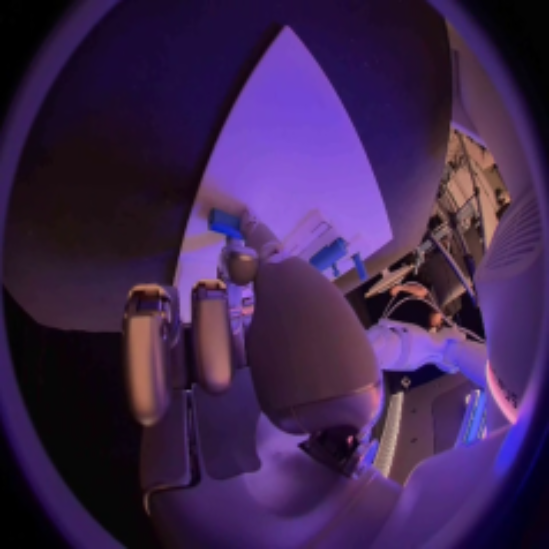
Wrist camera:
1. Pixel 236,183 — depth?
Approx. 3.9 inches
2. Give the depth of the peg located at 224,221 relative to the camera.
Approx. 4.4 inches
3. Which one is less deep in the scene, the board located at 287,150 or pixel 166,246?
The board located at 287,150
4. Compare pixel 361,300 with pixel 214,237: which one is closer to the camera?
Pixel 214,237
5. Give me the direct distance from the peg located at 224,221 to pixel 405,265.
Approx. 76.0 inches
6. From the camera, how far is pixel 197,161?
Approx. 3.1 inches
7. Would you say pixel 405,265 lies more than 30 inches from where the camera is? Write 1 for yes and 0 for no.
1
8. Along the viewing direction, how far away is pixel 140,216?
Approx. 3.5 inches
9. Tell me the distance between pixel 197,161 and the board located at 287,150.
Approx. 2.3 inches
